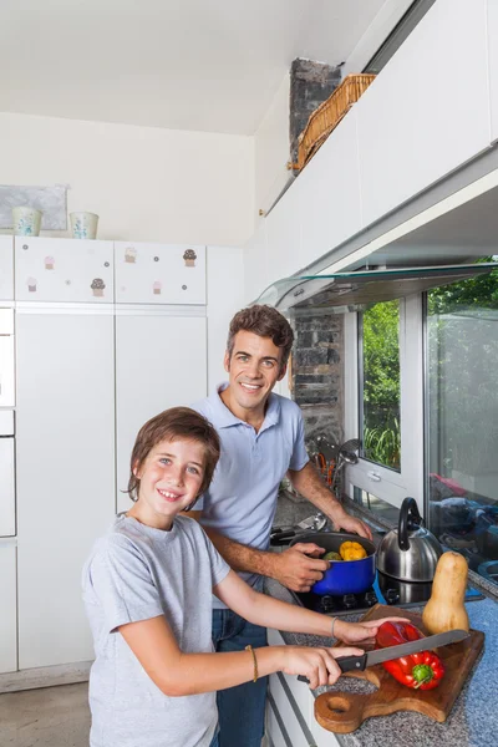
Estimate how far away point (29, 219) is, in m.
2.738
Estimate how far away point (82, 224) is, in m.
2.811
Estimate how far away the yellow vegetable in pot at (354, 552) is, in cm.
140.1
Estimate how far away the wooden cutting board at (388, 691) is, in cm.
92.6
